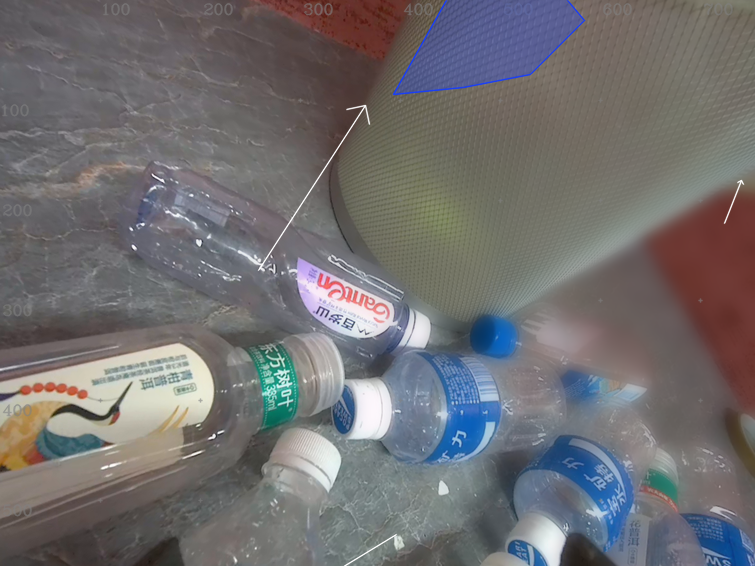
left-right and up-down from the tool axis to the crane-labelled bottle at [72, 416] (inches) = left: 3.8 / up: 0.1
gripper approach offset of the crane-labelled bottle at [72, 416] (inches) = 1.9
